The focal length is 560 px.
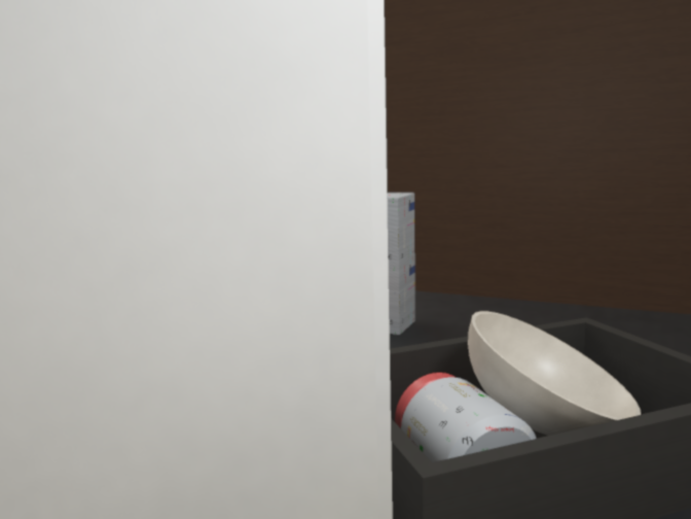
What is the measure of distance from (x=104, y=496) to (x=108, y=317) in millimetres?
74

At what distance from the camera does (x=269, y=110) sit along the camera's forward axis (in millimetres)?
217

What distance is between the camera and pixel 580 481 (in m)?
0.371

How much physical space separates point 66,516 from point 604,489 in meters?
0.332

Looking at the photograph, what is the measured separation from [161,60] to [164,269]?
0.077 m

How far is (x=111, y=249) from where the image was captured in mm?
204

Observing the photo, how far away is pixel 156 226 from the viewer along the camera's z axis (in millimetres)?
209

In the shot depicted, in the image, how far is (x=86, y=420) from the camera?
0.693ft

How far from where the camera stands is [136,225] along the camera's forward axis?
20.6 cm

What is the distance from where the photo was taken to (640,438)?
38.3 cm

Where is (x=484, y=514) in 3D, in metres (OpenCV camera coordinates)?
(0.086, 0.158, 0.349)

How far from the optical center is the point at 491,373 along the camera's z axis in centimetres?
42.2

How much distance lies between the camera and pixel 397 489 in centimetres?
36.8

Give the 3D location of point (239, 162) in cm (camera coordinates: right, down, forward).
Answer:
(-4.2, -3.8, 21.6)

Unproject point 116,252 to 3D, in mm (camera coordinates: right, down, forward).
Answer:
(-85, -3, 205)

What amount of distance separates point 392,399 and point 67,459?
0.358 metres

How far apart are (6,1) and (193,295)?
11.7 centimetres

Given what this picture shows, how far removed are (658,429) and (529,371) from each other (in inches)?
5.32
